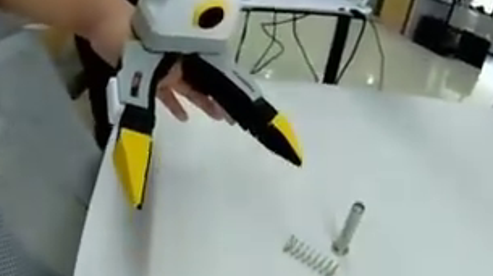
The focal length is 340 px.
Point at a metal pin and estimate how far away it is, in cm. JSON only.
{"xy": [340, 246], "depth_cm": 30.7}
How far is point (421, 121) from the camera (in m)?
0.583
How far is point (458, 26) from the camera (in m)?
4.128
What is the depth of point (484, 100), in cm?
318.7
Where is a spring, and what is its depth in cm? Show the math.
Location: (298, 249)
Edge pixels: (286, 241), (335, 272)
Apparent span = √((335 − 286)² + (272 − 241)²) = 58 px
True span ≈ 5.3 cm
Distance from the camera = focal length × true span / apparent span = 340 × 5.3 / 58 = 31.1 cm
